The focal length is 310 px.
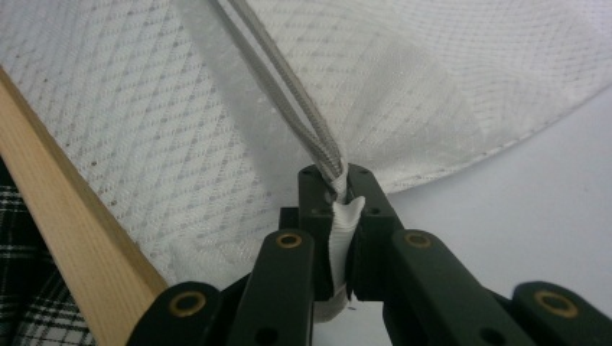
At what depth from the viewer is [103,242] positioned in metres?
0.131

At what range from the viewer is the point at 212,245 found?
0.112 m

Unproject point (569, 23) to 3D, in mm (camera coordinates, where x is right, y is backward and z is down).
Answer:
(170, -201, -96)

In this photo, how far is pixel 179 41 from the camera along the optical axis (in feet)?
0.472

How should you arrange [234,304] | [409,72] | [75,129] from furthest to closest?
1. [409,72]
2. [75,129]
3. [234,304]

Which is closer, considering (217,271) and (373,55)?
(217,271)

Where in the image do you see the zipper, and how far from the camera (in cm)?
[289,87], 11.6 cm

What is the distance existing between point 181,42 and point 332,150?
0.096 m

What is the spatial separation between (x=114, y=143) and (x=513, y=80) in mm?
204

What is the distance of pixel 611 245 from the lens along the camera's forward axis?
14.6cm

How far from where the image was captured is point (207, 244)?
112mm

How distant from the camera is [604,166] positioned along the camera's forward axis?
163mm

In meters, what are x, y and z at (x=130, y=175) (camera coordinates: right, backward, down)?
(-0.067, -0.120, 0.001)

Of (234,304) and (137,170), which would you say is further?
(137,170)

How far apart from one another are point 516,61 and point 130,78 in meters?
0.208

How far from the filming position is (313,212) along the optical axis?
79 mm

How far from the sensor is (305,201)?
0.085m

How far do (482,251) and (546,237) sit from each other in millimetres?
34
